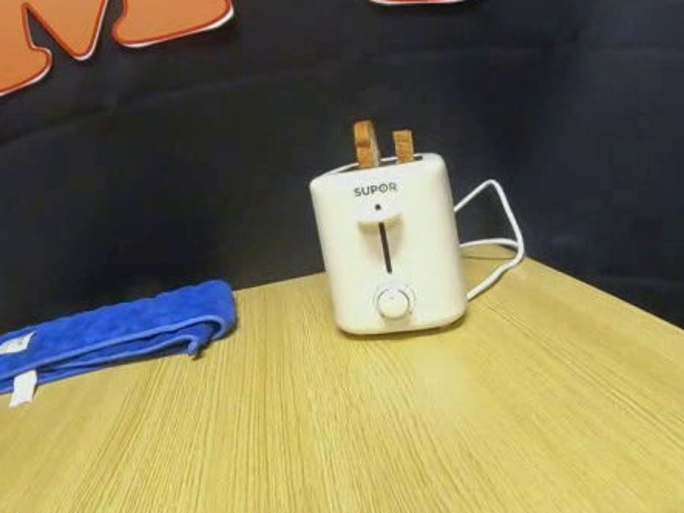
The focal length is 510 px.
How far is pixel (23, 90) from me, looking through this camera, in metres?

0.543

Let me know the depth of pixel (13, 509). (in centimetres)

23.2

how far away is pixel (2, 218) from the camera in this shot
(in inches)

23.4

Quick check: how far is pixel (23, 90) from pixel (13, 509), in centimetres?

59.3

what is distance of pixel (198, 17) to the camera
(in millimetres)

546

